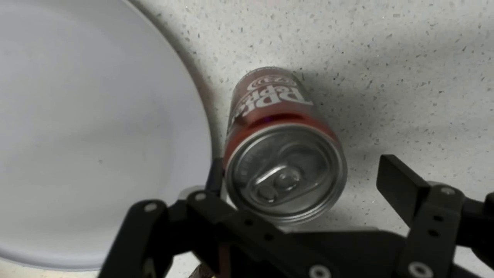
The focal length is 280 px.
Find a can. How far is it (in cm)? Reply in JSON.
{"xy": [285, 162], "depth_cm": 12.2}
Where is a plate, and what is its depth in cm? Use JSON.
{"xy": [105, 138], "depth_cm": 22.5}
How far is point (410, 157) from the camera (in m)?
0.243
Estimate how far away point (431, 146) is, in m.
0.239
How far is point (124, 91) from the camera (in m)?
0.209
